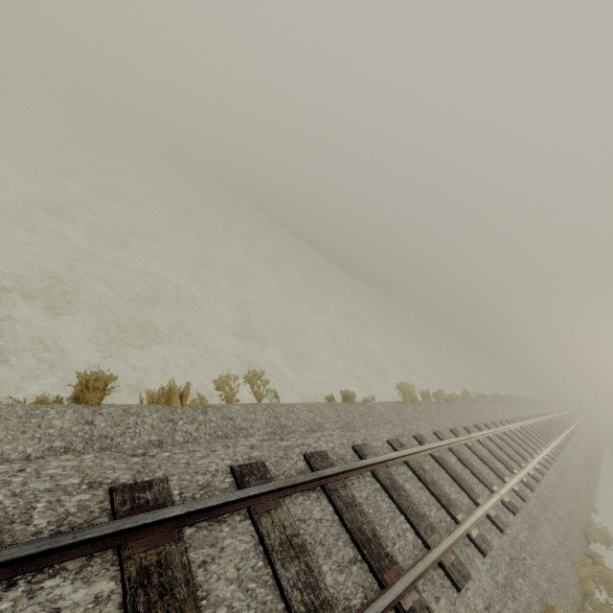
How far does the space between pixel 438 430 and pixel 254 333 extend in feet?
22.2

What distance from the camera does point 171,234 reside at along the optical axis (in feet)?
52.3

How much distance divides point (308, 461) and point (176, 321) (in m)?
5.97

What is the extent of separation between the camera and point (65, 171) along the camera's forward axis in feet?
49.3

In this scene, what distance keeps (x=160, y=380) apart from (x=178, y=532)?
4096 mm

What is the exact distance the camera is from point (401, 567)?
4156 millimetres

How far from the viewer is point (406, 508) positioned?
530 cm

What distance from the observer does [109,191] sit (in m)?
16.4

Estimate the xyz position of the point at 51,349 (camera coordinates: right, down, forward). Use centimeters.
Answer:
(-479, 80, 575)

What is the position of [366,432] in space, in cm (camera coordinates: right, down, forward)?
(136, 287, 699)

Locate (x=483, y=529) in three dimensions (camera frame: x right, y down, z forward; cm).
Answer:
(357, 450, 620)

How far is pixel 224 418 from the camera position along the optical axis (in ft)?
16.5

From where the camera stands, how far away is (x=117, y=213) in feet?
46.5

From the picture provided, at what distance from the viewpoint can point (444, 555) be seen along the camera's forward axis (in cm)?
480

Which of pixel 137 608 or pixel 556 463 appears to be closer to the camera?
pixel 137 608

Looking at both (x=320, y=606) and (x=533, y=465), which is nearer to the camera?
(x=320, y=606)

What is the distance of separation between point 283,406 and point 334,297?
19091 millimetres

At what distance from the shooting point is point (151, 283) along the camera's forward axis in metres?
10.2

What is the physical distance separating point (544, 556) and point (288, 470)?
6.84 meters

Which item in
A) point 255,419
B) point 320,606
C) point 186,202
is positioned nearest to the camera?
point 320,606

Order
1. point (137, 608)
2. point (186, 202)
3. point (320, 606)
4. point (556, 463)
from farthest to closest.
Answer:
point (186, 202) > point (556, 463) > point (320, 606) > point (137, 608)

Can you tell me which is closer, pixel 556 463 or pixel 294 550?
pixel 294 550
